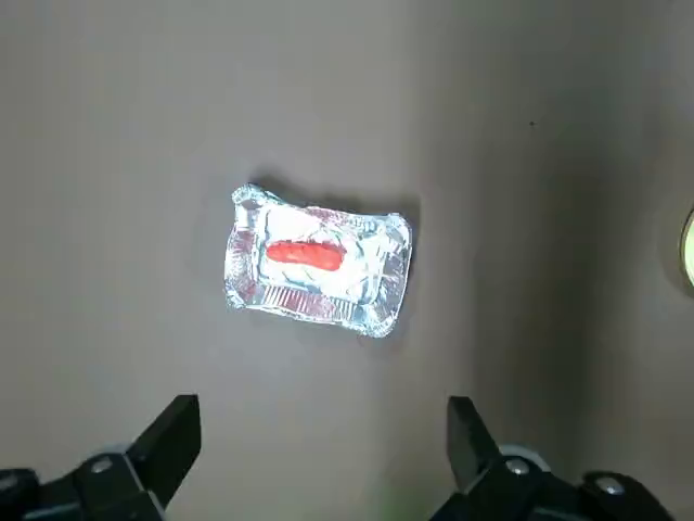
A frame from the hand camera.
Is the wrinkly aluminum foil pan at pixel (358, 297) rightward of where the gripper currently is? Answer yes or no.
Yes

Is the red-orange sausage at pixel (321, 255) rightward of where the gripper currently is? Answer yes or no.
No

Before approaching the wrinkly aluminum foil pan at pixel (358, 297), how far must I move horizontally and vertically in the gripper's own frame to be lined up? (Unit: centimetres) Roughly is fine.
right by 1, down by 4

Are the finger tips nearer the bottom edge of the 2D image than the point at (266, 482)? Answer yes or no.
No

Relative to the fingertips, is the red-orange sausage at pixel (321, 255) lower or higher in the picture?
Higher

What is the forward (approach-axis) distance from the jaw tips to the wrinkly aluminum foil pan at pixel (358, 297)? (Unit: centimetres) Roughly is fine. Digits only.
39

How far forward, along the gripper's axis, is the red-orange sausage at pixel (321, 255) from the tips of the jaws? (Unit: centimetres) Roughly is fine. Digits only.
38

